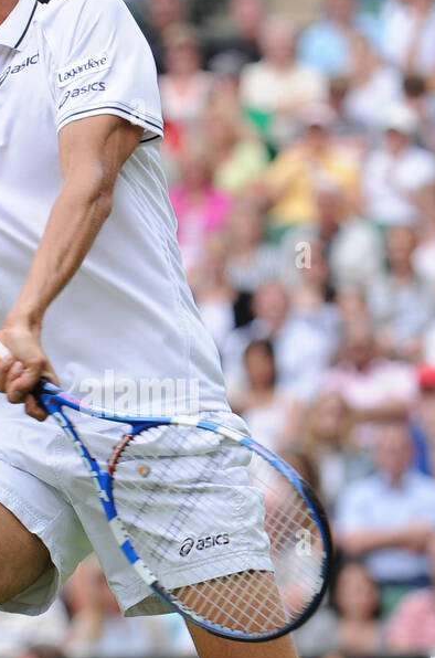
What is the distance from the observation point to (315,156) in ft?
48.5

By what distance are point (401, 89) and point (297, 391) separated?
2.75 meters

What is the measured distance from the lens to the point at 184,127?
15.5m

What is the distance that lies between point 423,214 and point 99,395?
30.2 feet

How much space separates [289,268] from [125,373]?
9.23 meters

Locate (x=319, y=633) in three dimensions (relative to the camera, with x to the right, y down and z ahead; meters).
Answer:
(0.52, 1.55, 11.94)

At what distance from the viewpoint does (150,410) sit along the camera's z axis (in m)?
5.03

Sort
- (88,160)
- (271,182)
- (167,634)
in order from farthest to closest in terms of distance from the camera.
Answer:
1. (271,182)
2. (167,634)
3. (88,160)

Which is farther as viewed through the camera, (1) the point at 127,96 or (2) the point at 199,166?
(2) the point at 199,166

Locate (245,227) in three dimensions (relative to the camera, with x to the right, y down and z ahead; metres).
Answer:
(0.17, -0.62, 14.42)

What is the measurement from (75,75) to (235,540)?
3.43 ft

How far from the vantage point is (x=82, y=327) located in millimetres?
5070

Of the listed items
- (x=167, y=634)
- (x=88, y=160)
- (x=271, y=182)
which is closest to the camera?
(x=88, y=160)

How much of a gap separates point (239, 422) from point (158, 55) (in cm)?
1119

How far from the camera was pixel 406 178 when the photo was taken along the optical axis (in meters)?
14.6

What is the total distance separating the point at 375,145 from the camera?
1495cm

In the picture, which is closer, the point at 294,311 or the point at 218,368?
the point at 218,368

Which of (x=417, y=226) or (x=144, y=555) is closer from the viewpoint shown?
(x=144, y=555)

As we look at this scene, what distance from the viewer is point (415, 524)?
12.4m

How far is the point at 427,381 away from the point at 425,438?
316 millimetres

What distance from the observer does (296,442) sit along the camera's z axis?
12960 millimetres

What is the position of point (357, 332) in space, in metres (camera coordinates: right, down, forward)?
(0.79, 0.02, 13.28)

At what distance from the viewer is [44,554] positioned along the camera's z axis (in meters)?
4.98
